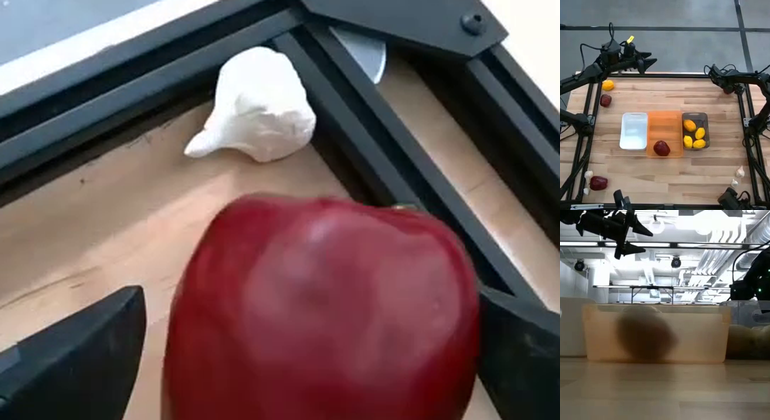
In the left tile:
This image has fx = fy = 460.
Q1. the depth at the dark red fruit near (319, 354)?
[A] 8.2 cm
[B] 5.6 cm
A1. A

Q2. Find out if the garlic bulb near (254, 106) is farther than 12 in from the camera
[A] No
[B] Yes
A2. A

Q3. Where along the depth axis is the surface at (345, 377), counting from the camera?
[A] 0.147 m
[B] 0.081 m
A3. B

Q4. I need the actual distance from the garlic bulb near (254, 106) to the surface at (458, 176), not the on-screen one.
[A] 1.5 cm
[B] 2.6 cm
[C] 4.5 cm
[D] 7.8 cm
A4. D

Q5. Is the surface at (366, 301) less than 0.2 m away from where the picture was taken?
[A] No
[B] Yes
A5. B

